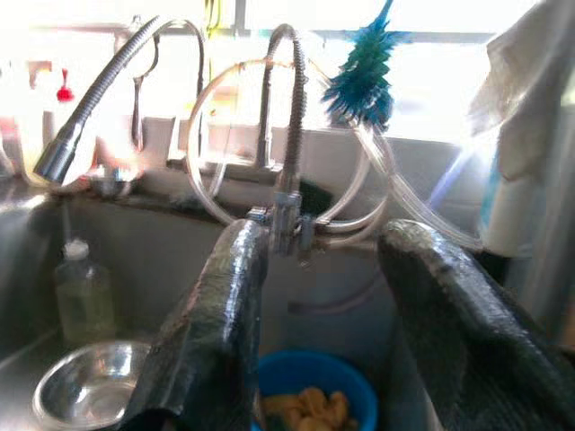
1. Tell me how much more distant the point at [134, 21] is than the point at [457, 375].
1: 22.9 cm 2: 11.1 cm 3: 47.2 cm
3
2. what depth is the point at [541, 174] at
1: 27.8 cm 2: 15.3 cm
1
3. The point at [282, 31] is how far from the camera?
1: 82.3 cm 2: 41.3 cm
2
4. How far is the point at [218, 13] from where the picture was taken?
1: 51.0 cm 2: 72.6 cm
1
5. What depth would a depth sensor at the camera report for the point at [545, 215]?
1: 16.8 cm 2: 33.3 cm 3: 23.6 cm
3
